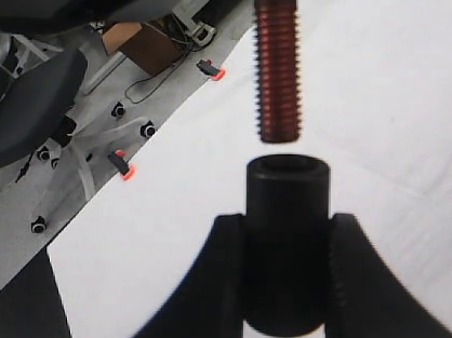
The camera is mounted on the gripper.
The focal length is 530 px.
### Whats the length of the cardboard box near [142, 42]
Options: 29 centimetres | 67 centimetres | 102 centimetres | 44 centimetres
29 centimetres

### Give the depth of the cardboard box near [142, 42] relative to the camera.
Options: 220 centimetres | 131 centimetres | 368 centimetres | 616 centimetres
220 centimetres

